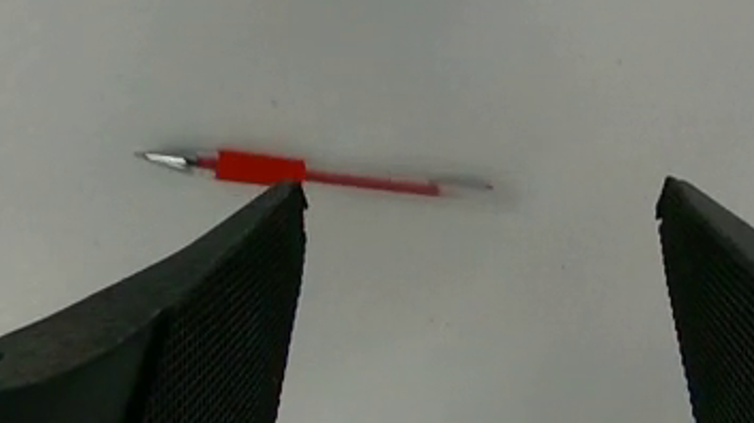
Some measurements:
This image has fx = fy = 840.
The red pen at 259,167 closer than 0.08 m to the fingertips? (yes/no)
no
